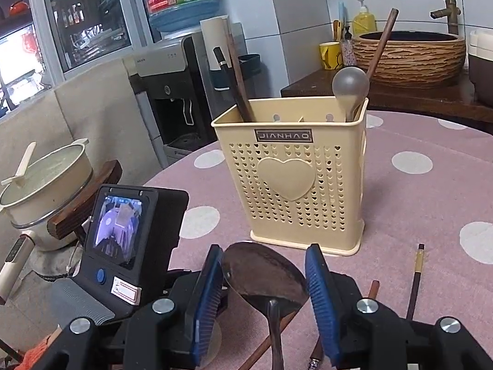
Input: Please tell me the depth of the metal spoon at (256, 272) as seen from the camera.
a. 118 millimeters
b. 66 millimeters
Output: a
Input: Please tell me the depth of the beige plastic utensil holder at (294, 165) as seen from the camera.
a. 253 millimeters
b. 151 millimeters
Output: a
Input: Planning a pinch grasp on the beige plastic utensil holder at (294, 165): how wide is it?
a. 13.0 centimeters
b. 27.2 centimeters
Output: a
